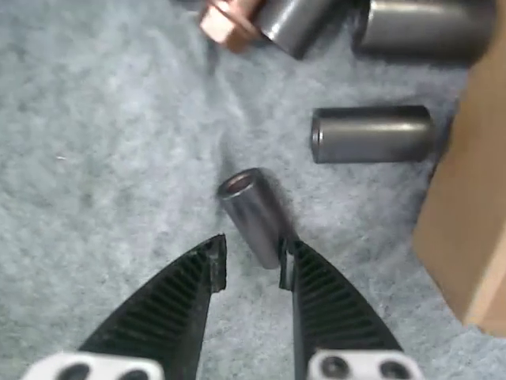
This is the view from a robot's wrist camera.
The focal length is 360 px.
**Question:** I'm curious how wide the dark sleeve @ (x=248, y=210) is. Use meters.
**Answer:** approximately 0.020m

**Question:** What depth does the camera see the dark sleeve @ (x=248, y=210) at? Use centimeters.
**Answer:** approximately 13.2cm

